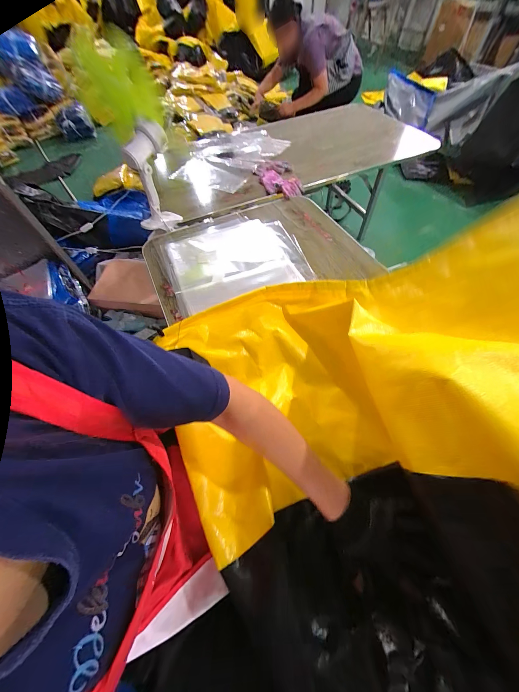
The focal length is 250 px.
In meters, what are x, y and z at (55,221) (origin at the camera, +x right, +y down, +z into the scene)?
(-0.979, -0.594, 1.190)

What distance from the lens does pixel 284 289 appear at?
0.583m

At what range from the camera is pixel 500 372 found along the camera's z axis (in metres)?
0.217

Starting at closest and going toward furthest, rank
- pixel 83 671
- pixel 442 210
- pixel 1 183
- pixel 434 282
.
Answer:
pixel 83 671
pixel 434 282
pixel 1 183
pixel 442 210

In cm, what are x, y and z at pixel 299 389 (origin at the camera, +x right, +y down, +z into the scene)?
(7.9, 8.7, 49.3)

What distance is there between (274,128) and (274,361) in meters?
1.256

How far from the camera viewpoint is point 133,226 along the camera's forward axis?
4.348ft

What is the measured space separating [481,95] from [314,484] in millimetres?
2150

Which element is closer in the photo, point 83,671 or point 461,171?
point 83,671

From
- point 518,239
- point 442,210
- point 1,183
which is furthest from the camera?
point 442,210

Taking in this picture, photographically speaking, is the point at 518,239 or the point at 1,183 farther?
the point at 1,183

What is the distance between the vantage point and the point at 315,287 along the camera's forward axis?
56.8 cm

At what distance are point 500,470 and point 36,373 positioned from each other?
0.345 meters

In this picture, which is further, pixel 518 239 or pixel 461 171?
pixel 461 171

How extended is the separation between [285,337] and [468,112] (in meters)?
1.928

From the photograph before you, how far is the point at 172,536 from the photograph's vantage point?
380mm

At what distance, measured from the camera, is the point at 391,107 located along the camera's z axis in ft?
6.502

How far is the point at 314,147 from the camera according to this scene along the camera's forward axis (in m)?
1.091

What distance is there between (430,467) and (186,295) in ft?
2.014

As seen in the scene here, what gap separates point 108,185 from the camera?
5.837 ft

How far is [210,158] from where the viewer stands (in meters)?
1.142

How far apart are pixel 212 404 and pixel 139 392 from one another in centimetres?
9.0

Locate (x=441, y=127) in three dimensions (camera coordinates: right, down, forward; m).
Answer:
(1.120, -1.348, 1.530)
